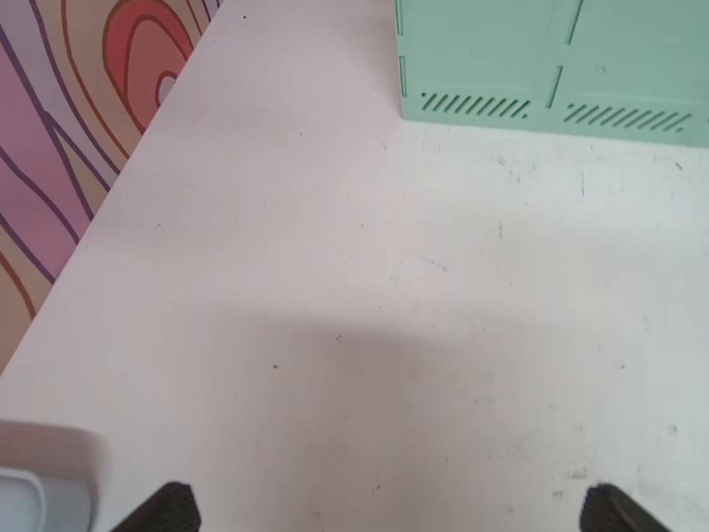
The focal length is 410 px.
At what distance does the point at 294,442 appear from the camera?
17.8 cm

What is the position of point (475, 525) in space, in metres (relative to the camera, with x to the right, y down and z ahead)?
(0.047, 0.093, 0.153)

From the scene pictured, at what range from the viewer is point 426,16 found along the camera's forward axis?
0.194m

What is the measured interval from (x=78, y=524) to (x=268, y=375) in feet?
0.291

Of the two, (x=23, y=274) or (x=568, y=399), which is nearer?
(x=568, y=399)

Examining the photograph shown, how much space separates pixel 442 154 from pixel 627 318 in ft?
0.409

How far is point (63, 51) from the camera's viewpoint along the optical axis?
28.1 centimetres

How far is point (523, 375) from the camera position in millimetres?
174

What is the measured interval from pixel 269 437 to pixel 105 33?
289 mm

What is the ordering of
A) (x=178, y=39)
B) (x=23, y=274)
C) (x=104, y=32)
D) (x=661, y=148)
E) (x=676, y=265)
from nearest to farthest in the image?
(x=676, y=265) < (x=661, y=148) < (x=23, y=274) < (x=104, y=32) < (x=178, y=39)

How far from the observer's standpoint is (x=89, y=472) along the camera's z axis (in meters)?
0.188

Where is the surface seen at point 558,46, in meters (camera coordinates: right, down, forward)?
(0.097, -0.097, 0.189)

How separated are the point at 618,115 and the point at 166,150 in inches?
10.44

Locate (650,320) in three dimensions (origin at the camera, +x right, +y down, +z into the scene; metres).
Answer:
(0.133, 0.023, 0.175)

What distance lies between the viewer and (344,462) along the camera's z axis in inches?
6.75

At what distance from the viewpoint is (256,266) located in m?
0.222

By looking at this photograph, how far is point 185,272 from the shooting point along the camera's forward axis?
0.228 metres

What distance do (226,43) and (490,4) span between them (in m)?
0.206

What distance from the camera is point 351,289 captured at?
0.679 ft

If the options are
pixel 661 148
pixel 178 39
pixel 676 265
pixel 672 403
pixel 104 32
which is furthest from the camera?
pixel 178 39

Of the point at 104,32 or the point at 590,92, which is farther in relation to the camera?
the point at 104,32

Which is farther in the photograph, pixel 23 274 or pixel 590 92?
pixel 23 274

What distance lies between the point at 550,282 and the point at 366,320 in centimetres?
9.0
